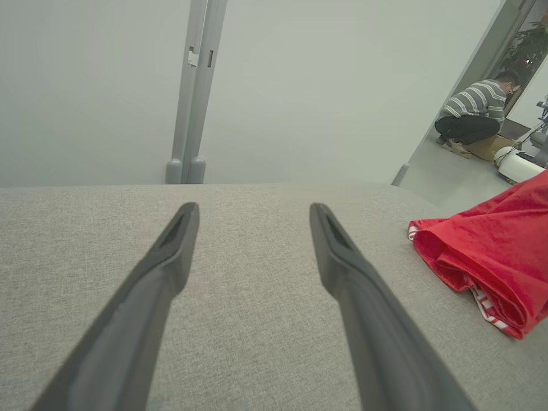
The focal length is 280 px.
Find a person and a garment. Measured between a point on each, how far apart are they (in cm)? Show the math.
Person: at (478, 108), depth: about 240.1 cm
Garment: at (503, 269), depth: about 30.5 cm
Gap across the image: about 196.3 cm
Depth gap = 240.1 - 30.5 = 209.6 cm
Distance = sqrt(gap across the image^2 + depth gap^2) = sqrt(196.3^2 + 209.6^2) = 287.2 cm
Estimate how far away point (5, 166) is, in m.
0.51
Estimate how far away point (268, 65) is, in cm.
64.9
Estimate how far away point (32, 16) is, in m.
0.41
